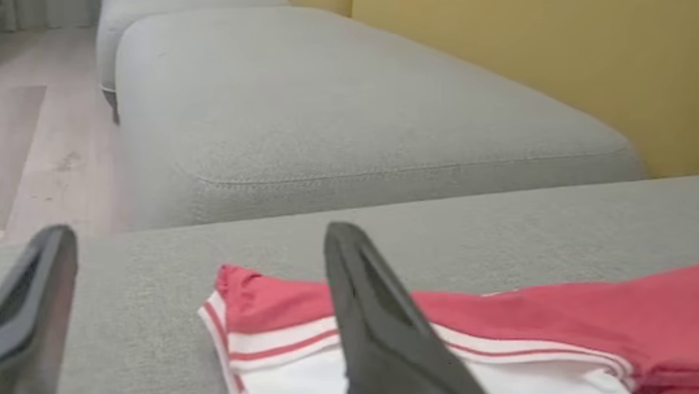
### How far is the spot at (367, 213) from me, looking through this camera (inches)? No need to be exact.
~19 in

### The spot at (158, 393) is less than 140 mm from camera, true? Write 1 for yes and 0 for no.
0

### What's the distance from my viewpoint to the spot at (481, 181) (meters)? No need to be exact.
~0.70 m

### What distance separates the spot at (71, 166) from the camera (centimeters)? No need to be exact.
~145 cm

